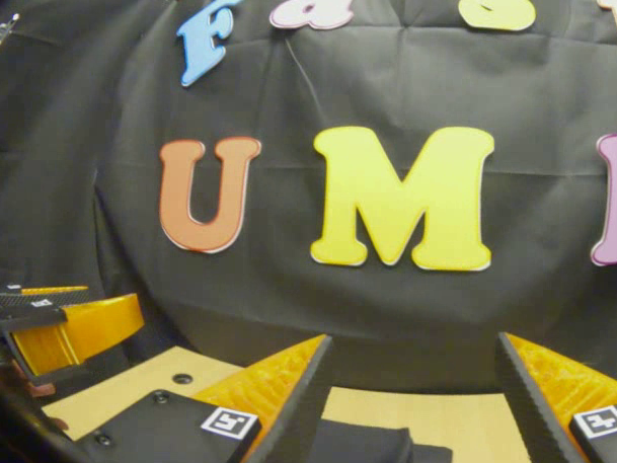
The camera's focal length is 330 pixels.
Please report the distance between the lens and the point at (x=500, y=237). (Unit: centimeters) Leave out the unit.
51.6

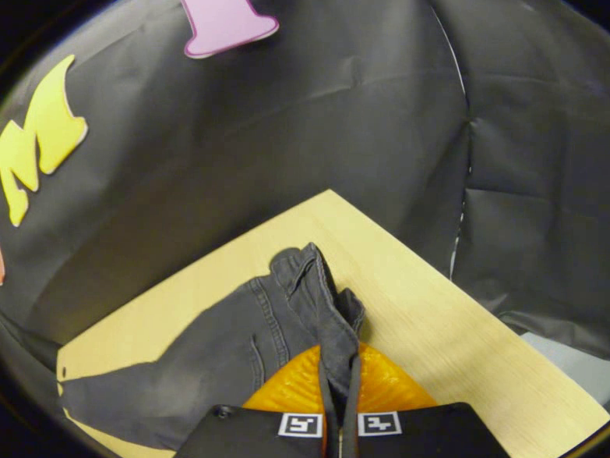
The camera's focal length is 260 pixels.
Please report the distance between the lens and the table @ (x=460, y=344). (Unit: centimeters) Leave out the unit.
14.3

